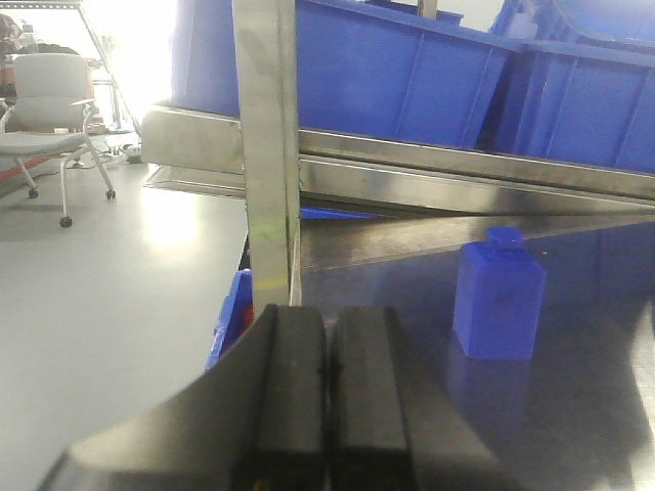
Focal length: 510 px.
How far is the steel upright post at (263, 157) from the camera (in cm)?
57.6
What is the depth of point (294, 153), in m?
0.57
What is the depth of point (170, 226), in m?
2.51
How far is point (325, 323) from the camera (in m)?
0.38
